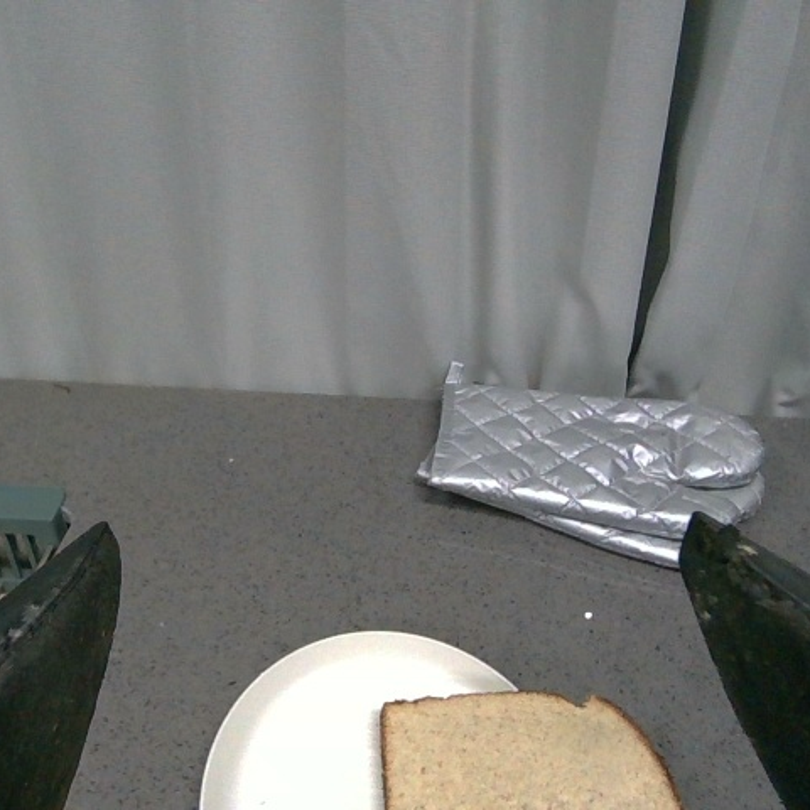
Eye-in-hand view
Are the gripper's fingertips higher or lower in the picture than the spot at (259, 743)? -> Higher.
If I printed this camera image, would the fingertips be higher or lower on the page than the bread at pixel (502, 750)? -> Higher.
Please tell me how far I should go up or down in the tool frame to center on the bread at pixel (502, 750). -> Down by 24.9 cm.
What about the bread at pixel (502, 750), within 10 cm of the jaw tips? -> No.
